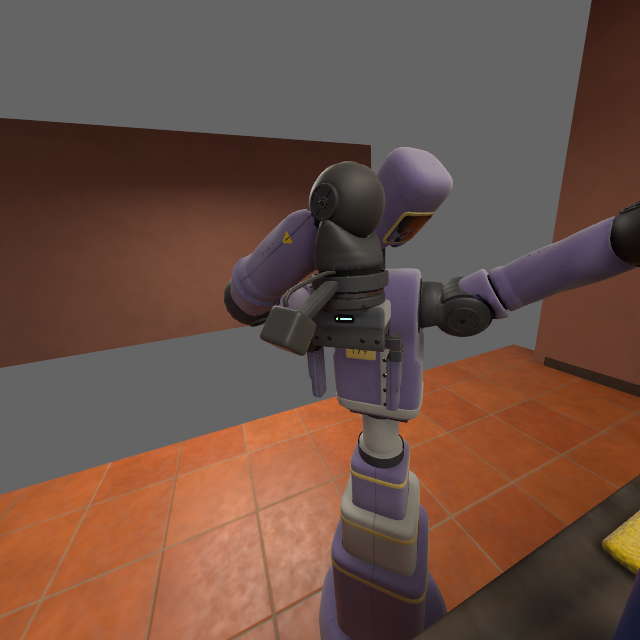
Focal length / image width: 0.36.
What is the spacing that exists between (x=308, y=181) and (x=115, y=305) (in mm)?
3893

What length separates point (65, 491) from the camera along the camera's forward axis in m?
1.60

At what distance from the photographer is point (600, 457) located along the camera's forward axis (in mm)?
1549

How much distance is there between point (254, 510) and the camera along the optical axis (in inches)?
54.74

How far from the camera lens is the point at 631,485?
1.640 ft

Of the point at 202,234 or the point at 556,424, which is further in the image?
the point at 202,234

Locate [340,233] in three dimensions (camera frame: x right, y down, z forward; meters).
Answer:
(0.016, -0.067, 0.198)

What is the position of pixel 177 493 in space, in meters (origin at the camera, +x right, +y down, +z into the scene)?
(-0.847, 1.031, 1.526)

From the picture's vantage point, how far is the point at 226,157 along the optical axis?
419.4 centimetres

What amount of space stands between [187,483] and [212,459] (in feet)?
0.65

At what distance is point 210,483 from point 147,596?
1.742 ft

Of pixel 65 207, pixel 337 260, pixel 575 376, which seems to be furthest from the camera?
pixel 65 207

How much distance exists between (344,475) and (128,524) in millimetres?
1193

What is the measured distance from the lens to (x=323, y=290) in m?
0.20

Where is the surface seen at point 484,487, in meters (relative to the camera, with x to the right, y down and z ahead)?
(0.909, 0.926, 1.419)

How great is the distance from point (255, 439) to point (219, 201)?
3.92m

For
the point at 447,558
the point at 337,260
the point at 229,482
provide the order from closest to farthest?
the point at 337,260 < the point at 447,558 < the point at 229,482

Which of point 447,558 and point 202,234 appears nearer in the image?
point 447,558

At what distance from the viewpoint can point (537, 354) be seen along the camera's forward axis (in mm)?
2693

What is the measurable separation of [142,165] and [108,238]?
1.21m

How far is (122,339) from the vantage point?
4.23 meters

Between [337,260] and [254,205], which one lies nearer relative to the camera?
[337,260]

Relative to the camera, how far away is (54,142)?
11.282ft
